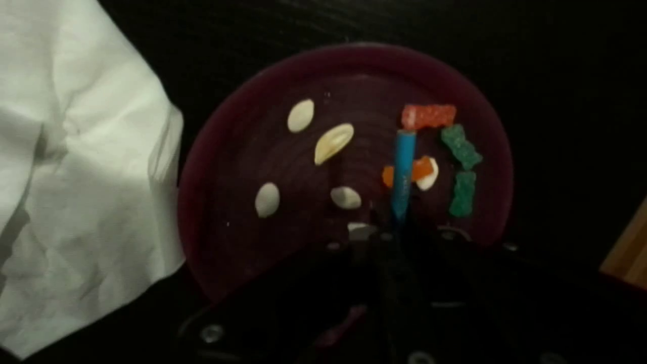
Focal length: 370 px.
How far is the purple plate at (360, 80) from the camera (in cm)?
19.7
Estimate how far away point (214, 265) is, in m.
0.213
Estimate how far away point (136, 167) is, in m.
0.189
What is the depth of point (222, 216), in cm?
21.0
